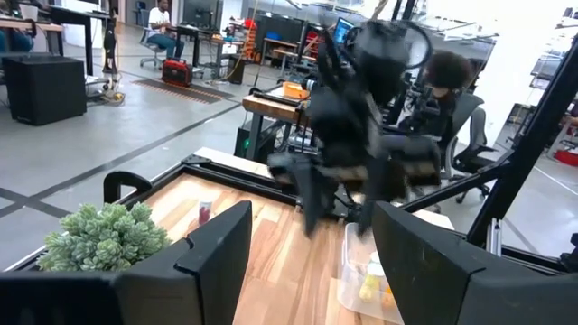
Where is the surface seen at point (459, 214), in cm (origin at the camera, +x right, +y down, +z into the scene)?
(158.1, 46.5, 273.0)

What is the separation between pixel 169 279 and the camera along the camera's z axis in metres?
0.05

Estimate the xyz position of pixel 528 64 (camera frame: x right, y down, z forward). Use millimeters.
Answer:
(3327, -1405, 4047)

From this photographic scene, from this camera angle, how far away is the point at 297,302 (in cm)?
45.1

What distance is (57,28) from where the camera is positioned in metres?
3.04

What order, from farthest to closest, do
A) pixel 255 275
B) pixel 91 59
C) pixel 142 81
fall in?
1. pixel 142 81
2. pixel 91 59
3. pixel 255 275

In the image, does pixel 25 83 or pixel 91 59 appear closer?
pixel 25 83

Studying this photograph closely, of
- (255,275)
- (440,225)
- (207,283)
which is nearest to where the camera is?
(207,283)

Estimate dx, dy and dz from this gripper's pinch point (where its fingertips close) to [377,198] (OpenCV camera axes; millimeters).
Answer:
(80, 15, 193)

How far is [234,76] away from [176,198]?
5148 millimetres

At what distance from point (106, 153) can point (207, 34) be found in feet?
10.72

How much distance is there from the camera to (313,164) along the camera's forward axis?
1.083 feet

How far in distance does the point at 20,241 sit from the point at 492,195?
6.591ft

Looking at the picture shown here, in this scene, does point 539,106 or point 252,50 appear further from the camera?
point 252,50

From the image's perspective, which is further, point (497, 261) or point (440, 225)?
point (440, 225)

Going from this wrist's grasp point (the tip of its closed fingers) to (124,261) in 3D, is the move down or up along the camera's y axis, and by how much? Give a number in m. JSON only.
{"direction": "down", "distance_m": 0.084}

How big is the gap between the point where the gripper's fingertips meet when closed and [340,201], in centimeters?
61.2

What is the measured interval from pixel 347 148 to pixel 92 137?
3034 millimetres

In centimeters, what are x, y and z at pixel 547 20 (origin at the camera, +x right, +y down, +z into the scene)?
(338.2, -190.5, 382.0)

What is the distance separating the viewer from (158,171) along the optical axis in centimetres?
235.4

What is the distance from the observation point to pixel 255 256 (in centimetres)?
52.3

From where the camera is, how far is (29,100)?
2.54 m

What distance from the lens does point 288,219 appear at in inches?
25.53

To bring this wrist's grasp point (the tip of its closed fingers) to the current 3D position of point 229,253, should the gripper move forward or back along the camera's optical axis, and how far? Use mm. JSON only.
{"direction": "back", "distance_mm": 33}

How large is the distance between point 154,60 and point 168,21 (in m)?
1.08

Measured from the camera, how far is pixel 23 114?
8.545ft

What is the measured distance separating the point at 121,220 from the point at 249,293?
218 mm
